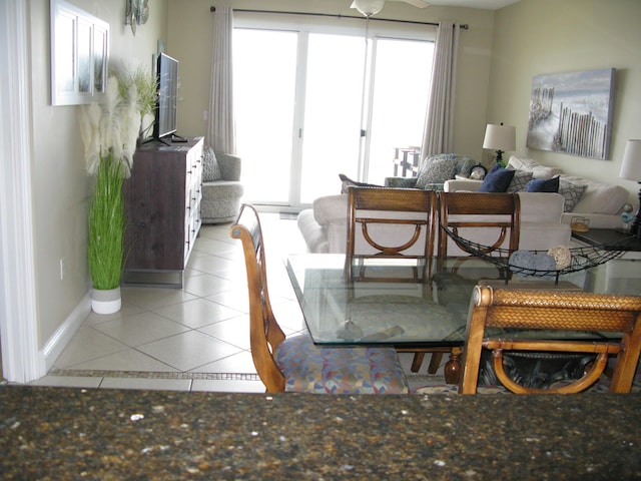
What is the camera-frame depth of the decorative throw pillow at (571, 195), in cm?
526.6
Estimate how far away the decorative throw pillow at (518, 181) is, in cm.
569.5
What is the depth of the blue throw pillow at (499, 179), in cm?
562.1
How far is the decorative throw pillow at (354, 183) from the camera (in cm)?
453.1
